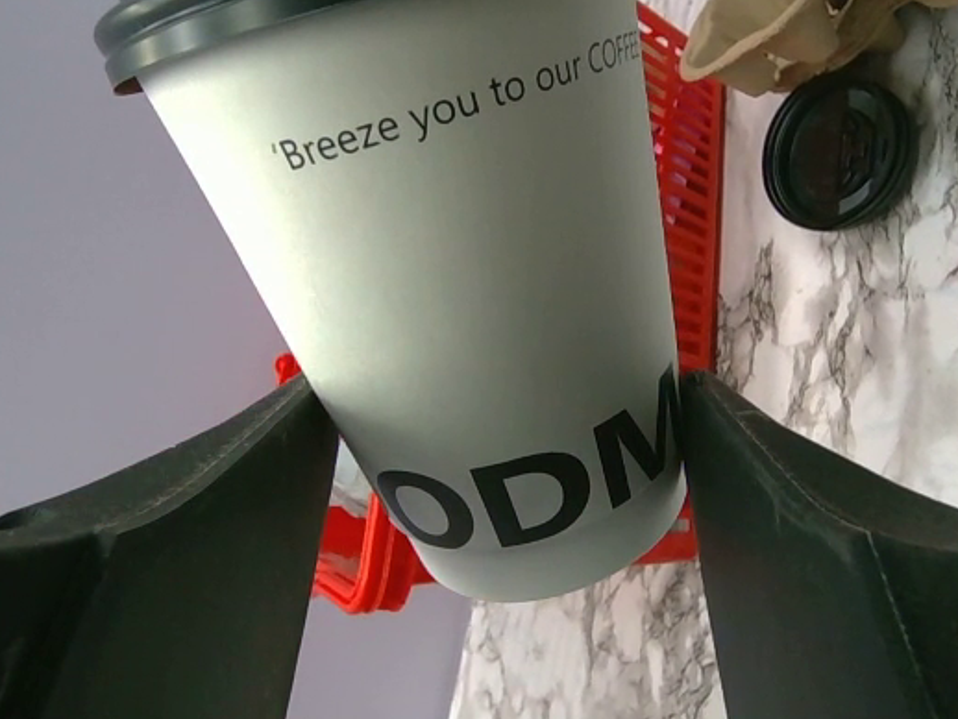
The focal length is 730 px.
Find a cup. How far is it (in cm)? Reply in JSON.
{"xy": [380, 47], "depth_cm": 8.7}
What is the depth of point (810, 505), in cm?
8.1
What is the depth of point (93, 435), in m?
0.592
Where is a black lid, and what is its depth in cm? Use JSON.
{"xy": [840, 146], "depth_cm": 43.3}
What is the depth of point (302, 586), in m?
0.123
